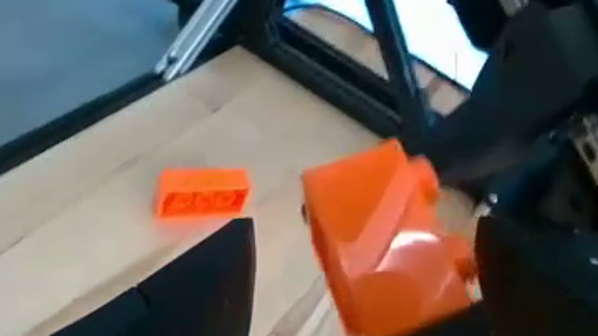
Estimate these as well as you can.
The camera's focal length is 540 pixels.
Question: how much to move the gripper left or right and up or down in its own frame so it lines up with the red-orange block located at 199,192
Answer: 99 mm to the left and 111 mm down

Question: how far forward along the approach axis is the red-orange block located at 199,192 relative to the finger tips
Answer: 252 mm

